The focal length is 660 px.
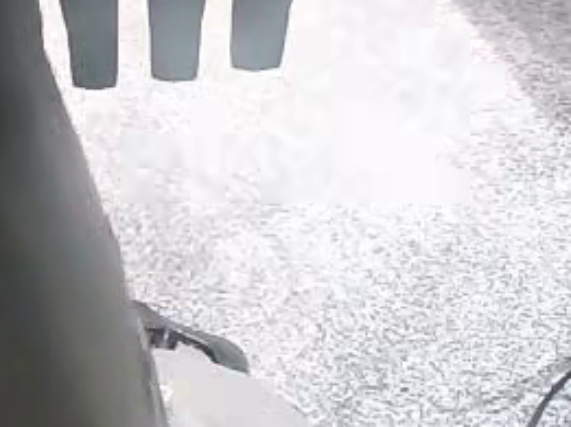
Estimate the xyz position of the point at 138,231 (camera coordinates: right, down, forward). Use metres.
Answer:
(-0.123, 0.016, 0.555)

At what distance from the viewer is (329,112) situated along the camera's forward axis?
0.59 meters

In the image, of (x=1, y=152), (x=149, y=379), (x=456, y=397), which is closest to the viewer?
(x=1, y=152)

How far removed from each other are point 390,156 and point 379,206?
0.04 metres

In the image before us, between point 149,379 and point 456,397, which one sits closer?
point 149,379

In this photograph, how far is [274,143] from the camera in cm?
57.9

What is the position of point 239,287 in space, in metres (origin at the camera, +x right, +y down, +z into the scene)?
(-0.038, 0.059, 0.549)

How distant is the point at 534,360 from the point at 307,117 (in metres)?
0.24

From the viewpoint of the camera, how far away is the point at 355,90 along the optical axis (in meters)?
0.59

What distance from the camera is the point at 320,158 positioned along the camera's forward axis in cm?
57.8

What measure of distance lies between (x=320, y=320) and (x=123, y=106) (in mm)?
247

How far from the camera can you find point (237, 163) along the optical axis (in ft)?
1.88

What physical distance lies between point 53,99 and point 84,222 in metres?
0.01

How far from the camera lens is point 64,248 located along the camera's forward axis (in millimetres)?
65

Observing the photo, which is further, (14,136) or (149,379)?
(149,379)

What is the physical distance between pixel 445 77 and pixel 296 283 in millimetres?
220

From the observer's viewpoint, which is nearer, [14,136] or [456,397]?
[14,136]

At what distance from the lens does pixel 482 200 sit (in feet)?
1.90

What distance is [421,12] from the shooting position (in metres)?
0.62

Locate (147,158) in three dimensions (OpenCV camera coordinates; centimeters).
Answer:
(-11.9, -4.7, 56.9)

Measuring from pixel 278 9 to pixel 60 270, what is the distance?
0.09 metres

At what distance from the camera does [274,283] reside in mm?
552

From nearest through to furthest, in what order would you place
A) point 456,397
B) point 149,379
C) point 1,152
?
point 1,152 < point 149,379 < point 456,397
